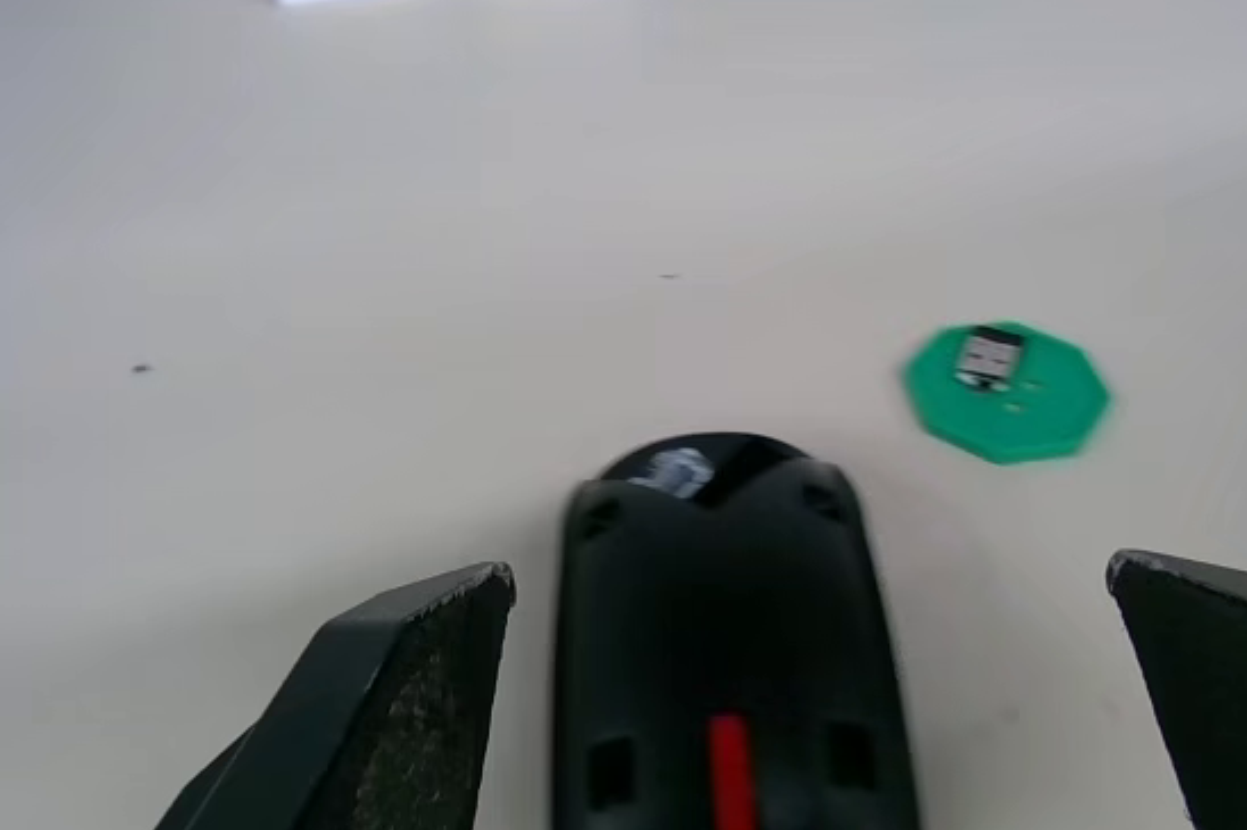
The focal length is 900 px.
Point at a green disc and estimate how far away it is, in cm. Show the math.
Pixel: (1025, 408)
Endpoints: (919, 350), (1090, 431)
Span in pixels = √((1090 − 919)² + (431 − 350)²) = 189 px
Physical span ≈ 4.5 cm
Depth = focal length × physical span ÷ span in pixels = 900 × 4.5 ÷ 189 = 21.4 cm
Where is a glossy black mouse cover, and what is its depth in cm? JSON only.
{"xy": [736, 776], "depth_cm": 13.1}
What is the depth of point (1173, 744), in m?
0.09
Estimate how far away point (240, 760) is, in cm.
6.1
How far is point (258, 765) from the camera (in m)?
0.06
